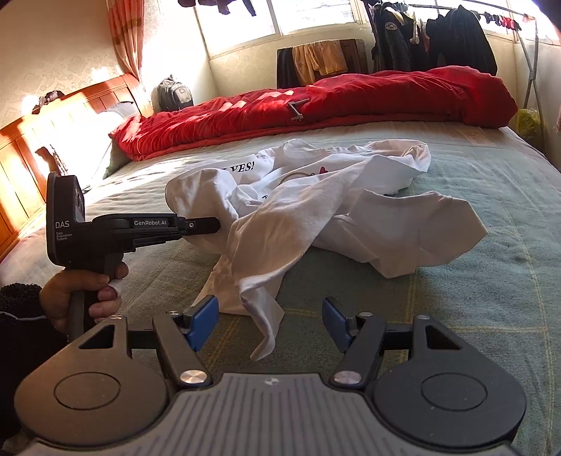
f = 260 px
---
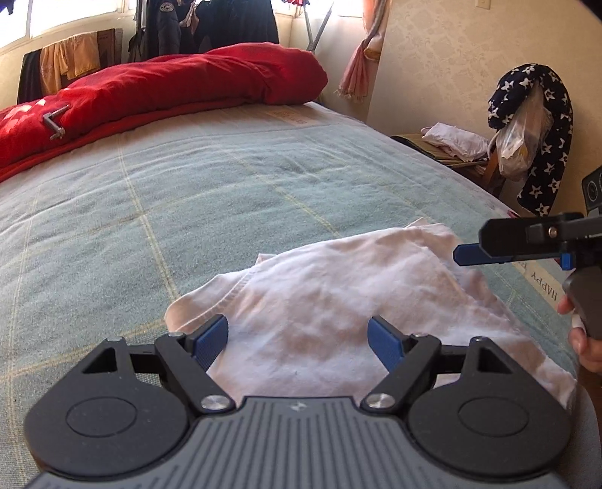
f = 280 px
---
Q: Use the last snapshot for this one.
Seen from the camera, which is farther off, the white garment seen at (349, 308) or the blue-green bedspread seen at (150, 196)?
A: The blue-green bedspread
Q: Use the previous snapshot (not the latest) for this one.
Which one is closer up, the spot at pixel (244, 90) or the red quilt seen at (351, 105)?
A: The red quilt seen at (351, 105)
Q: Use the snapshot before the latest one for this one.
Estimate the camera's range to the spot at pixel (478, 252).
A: 230 mm
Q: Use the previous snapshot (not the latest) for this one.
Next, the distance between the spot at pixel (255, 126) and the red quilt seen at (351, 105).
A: 337 mm
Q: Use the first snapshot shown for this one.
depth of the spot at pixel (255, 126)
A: 853 mm
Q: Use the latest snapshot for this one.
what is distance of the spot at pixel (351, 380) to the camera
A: 136 mm
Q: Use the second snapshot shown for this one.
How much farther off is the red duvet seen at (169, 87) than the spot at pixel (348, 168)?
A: 90 mm
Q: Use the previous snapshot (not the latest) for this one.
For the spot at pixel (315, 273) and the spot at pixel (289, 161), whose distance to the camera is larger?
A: The spot at pixel (289, 161)
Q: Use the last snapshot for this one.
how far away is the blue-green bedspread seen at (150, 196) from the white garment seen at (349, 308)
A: 263 mm
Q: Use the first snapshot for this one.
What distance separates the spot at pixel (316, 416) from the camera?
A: 43 mm
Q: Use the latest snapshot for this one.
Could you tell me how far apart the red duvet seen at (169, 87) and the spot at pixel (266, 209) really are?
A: 477 mm
